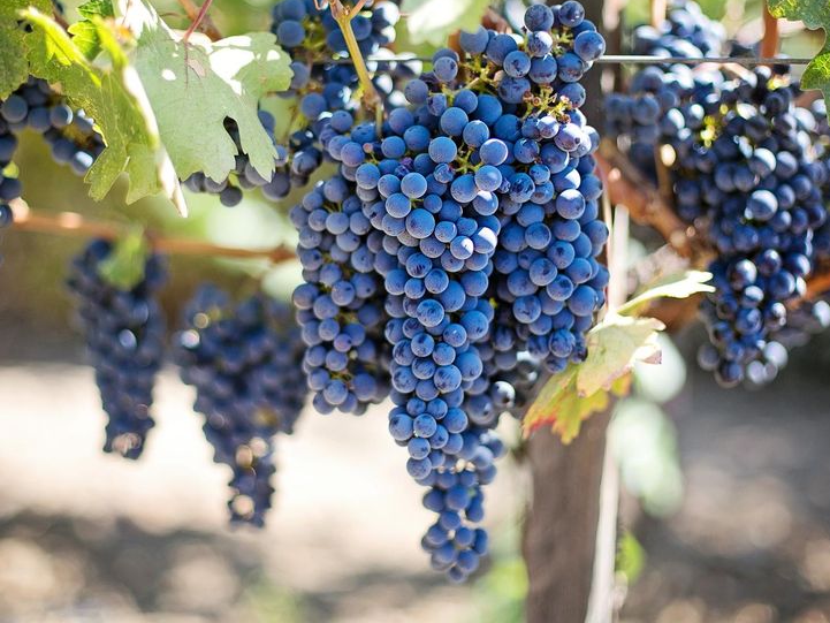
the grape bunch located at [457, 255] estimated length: 9.1 in
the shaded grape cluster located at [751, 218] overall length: 5.8 in
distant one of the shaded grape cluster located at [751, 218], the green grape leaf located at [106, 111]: The shaded grape cluster
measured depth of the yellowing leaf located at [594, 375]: 22.2 in
